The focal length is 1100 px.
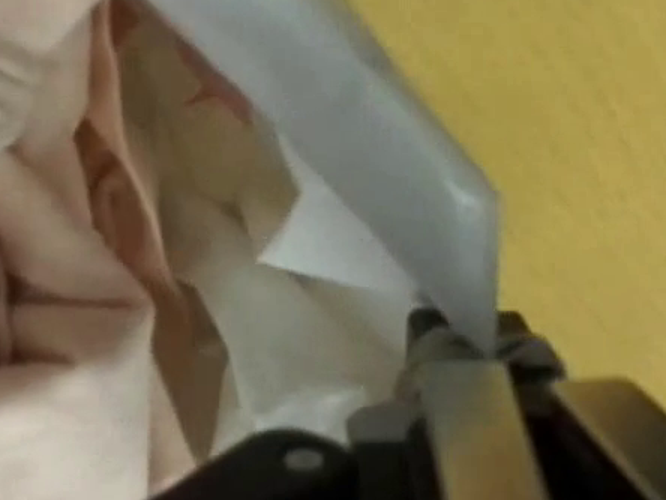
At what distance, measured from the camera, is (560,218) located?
403 mm

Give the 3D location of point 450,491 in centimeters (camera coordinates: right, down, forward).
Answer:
(1.1, 2.3, 10.7)

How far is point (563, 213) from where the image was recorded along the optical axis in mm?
402

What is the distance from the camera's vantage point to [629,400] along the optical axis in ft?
0.461

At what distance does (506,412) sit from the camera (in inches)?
5.02

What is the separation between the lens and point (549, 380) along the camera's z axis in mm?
149

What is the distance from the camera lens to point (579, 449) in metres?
0.132

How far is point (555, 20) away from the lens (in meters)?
0.343

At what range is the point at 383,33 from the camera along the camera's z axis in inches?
12.60

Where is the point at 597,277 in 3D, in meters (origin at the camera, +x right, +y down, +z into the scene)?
(0.102, 0.010, 0.434)

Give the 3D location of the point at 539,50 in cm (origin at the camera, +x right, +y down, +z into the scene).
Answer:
(6.4, -6.3, 34.8)

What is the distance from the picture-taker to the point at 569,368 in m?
0.472
